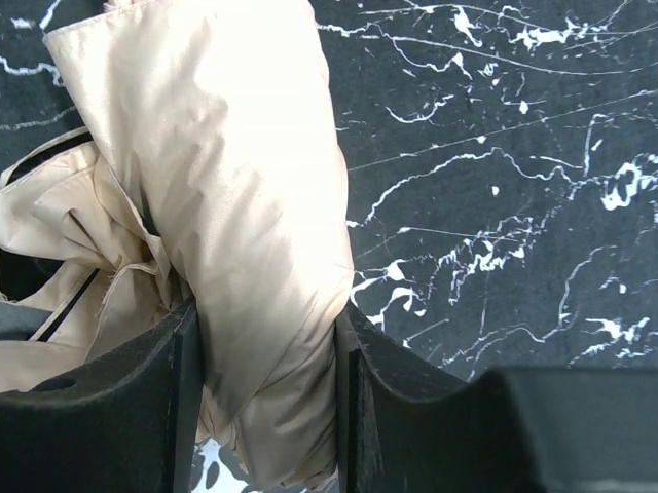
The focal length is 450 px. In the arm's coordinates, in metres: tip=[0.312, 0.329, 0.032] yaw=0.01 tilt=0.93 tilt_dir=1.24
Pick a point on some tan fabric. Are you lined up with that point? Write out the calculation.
Tan fabric: at (195, 74)
Spot straight below the gripper: (268, 303)
Offset right in the image ≈ -0.029 m
Offset up in the image ≈ 0.061 m
Image right, in the arm's axes = (cos(yaw), sin(yaw)) = (cos(0.01), sin(0.01)) = (1.000, 0.010)
Image up, in the arm's axes = (-sin(yaw), cos(yaw)) = (-0.010, 1.000)
Move = offset right × image right + offset up × image up = -0.029 × (1.000, 0.010) + 0.061 × (-0.010, 1.000) = (-0.030, 0.061) m
Goal = tip + move = (0.312, 0.329) + (-0.030, 0.061) = (0.282, 0.390) m
Distance to move = √((-0.030)² + 0.061²) = 0.068 m
Lined up (within 0.02 m)? 0.068 ≥ 0.02, so no
